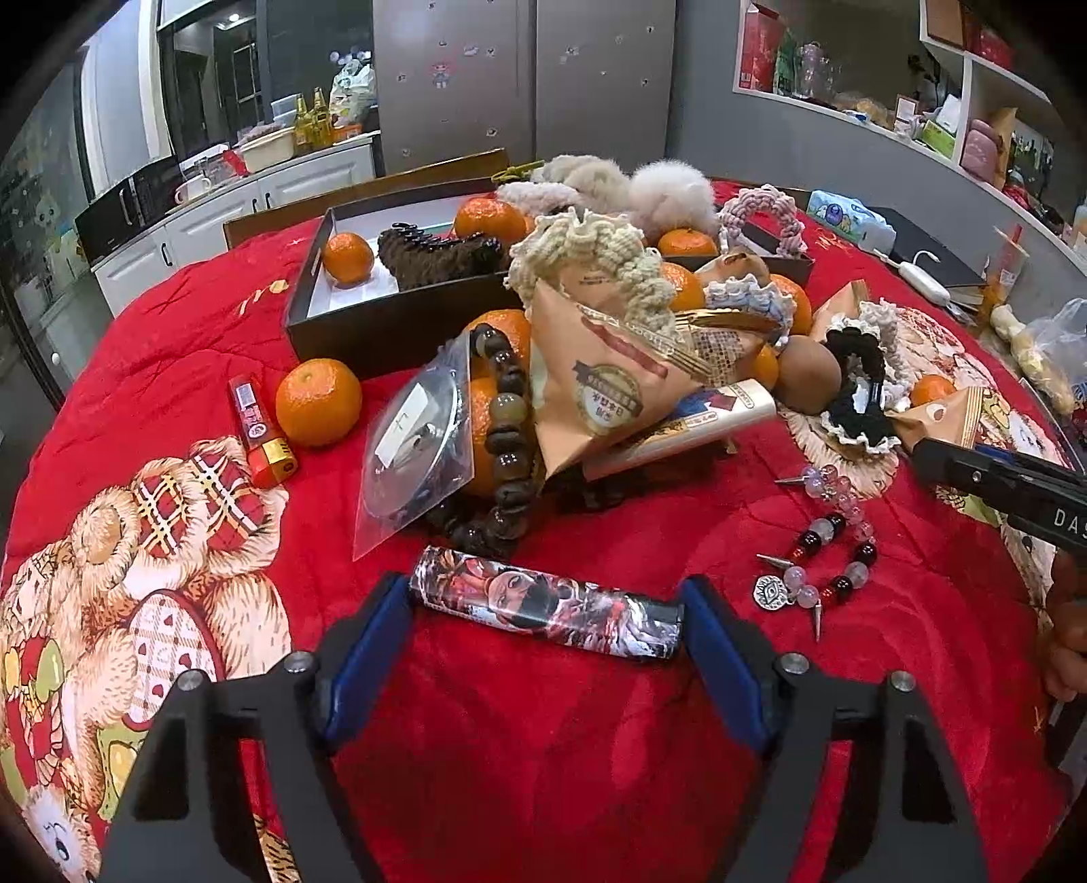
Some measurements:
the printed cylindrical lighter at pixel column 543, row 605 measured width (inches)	0.7
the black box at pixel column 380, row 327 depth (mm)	160
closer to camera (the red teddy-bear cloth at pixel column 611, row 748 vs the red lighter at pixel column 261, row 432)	red teddy-bear cloth
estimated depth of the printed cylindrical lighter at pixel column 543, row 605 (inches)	4.2
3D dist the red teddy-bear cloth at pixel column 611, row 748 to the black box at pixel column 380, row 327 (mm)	174
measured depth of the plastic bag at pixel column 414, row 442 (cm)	12.3
